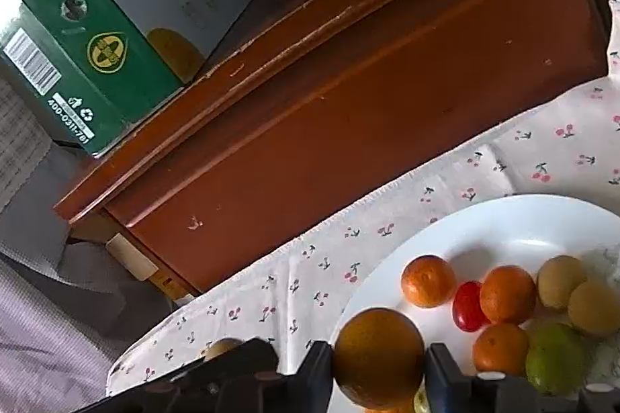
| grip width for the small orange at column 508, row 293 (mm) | 29 |
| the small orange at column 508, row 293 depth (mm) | 243 |
